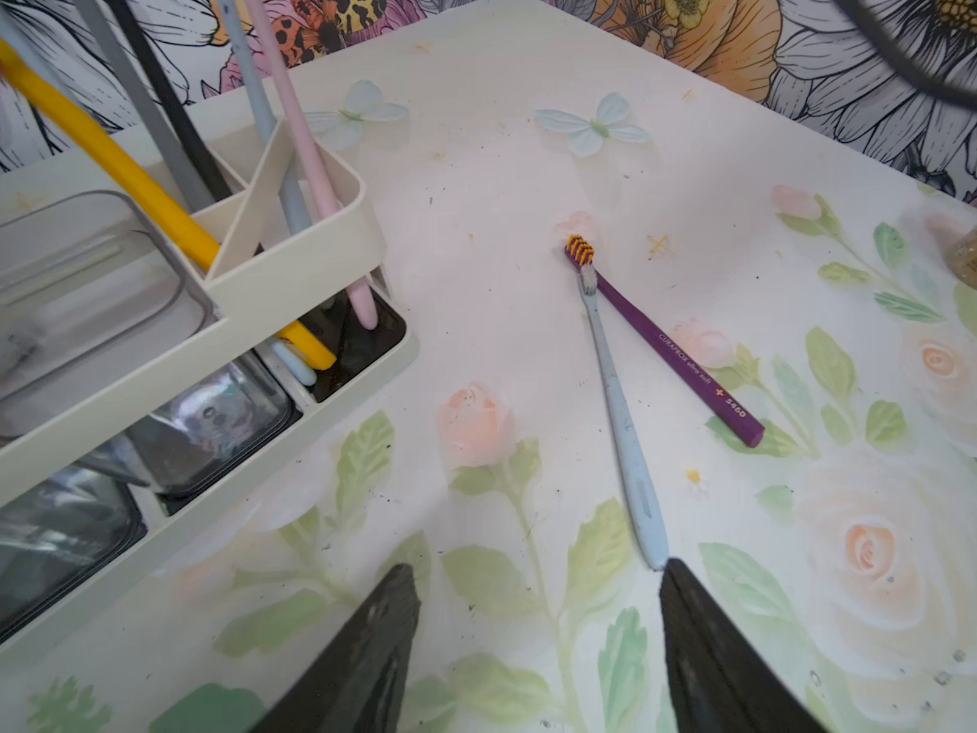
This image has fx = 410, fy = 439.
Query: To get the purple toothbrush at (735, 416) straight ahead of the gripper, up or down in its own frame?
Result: It's down.
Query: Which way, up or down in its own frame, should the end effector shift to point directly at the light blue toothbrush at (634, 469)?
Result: It's down.
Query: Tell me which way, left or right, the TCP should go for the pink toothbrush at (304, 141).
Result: Left, as far as I can tell.
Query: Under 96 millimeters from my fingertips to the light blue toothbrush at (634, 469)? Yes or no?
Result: no
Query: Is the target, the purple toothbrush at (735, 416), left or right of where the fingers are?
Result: Right, I think.
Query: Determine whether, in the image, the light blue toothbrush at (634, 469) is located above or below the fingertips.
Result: The light blue toothbrush at (634, 469) appears above the fingertips in the image.
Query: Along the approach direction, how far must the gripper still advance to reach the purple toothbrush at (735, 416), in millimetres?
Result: Still 142 millimeters.
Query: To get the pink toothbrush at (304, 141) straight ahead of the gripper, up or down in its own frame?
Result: Move up.
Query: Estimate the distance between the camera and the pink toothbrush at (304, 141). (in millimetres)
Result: It's about 184 millimeters away.
